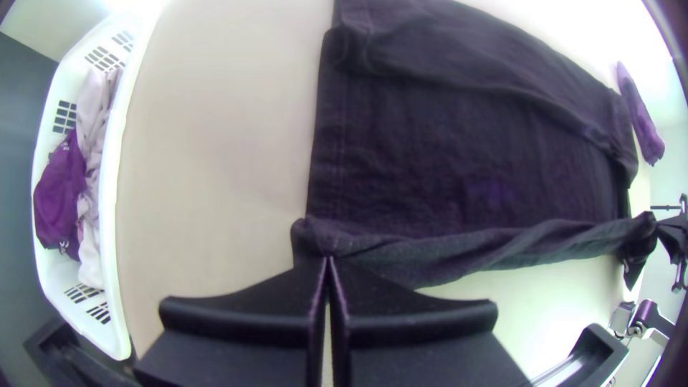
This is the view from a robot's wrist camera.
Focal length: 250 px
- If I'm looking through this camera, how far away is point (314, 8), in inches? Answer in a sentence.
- The estimated depth of point (314, 8) from the camera is 8.4 in.
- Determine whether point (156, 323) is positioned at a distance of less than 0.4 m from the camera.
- yes
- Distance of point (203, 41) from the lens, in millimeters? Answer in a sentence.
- Relative to the camera, point (203, 41) sits at a depth of 215 mm.
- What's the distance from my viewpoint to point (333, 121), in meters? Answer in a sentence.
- In this image, the depth of point (333, 121) is roughly 0.209 m.
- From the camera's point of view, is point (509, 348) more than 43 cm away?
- no
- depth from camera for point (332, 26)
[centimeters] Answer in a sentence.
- The distance from the camera to point (332, 26) is 20.9 cm.
